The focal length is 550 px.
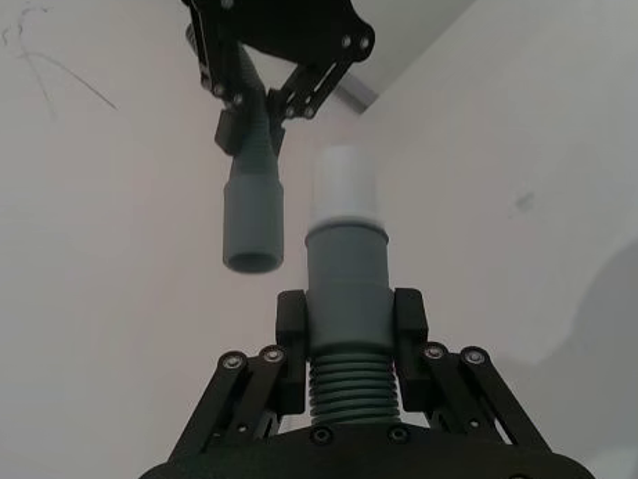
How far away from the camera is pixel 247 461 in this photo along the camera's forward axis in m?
0.12

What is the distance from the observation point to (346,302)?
0.561 ft

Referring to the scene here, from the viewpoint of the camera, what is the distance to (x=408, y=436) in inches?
5.04

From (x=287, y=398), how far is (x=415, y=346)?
41mm

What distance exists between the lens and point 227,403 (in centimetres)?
15.0

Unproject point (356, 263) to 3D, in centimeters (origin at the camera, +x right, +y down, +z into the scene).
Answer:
(1.2, 0.8, 17.7)

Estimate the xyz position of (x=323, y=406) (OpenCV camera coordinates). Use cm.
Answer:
(0.1, 4.9, 15.9)

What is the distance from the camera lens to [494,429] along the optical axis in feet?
0.46

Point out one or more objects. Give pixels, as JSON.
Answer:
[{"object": "collar", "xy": [253, 220]}]

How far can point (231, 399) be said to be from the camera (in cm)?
15.2

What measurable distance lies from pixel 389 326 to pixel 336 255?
1.11 inches

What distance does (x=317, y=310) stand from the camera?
0.566 feet

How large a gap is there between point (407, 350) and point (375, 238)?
4.0cm

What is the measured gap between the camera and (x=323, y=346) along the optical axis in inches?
6.54
